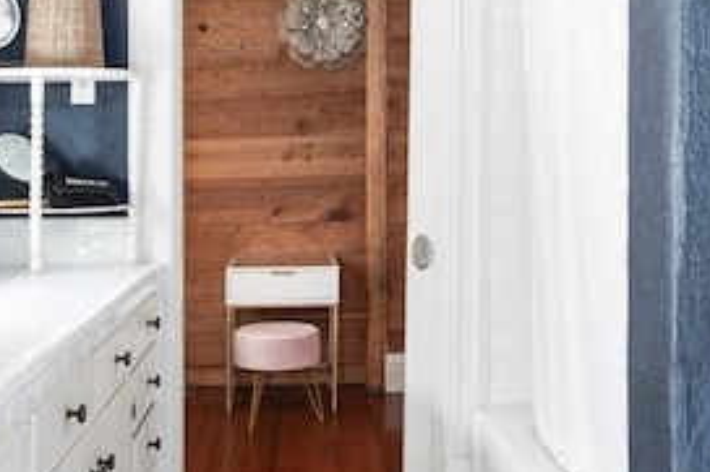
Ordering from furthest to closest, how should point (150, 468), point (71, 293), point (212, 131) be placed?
point (212, 131), point (150, 468), point (71, 293)

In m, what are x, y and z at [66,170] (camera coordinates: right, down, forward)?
(-0.92, -0.21, 2.81)

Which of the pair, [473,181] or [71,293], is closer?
[71,293]

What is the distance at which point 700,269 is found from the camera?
0.95 m

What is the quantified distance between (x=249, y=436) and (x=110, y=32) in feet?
6.45

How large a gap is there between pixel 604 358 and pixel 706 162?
3.17 feet

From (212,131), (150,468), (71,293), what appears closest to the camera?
(71,293)

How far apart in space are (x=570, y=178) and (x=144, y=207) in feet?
4.64

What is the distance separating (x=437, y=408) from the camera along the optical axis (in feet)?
9.78

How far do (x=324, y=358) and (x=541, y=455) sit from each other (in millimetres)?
2414

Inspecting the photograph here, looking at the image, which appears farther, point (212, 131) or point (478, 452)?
point (212, 131)

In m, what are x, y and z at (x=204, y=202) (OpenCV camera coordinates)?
(-0.78, -0.18, 4.65)

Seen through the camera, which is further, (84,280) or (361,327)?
(361,327)

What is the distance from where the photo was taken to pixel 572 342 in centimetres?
201

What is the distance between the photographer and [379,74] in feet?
14.7

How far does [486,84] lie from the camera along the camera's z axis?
2856 mm

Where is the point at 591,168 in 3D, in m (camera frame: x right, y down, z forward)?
(0.46, -0.14, 1.83)

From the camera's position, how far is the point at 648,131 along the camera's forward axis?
3.25 ft

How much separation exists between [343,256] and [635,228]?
371cm

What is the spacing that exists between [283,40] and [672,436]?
3.88 metres

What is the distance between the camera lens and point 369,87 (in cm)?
452

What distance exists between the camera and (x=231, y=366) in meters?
4.32

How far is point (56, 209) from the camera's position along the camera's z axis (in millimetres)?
2658
